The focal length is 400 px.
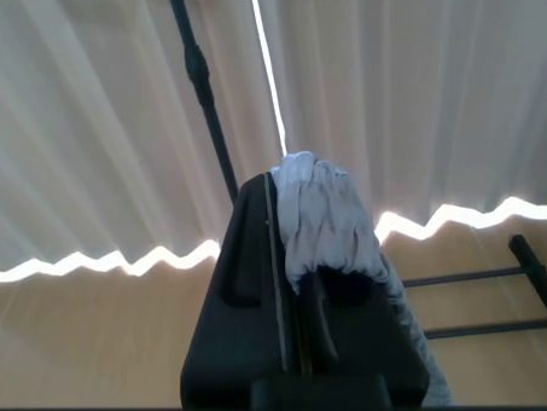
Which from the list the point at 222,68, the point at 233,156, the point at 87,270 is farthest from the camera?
the point at 87,270

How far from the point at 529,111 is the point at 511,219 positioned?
389 millimetres

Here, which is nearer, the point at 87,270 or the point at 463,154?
the point at 463,154

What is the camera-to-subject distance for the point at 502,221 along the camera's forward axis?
4.240 ft

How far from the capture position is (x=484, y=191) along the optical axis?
1.238 m

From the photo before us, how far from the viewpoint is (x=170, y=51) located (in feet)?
2.900

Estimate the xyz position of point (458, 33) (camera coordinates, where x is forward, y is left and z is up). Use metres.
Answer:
(0.899, -0.407, 0.381)

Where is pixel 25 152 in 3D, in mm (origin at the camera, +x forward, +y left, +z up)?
(1072, 694, 148)

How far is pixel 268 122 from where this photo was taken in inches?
40.55

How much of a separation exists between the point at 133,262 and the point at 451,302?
3.435 ft

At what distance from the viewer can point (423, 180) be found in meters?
1.183

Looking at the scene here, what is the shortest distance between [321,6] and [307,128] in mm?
307

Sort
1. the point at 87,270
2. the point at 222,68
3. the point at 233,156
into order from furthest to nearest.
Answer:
the point at 87,270
the point at 233,156
the point at 222,68

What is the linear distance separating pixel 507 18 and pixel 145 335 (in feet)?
4.161

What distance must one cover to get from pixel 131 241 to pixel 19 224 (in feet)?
1.203

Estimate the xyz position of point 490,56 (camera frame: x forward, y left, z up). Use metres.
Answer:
(0.949, -0.503, 0.347)

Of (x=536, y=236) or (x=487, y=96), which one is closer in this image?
(x=487, y=96)

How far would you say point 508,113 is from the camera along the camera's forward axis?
41.01 inches

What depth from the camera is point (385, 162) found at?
1.163 m

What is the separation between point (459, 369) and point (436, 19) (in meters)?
0.829

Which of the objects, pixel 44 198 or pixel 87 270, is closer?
pixel 44 198

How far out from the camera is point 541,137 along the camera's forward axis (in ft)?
3.655

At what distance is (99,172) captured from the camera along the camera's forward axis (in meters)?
1.159
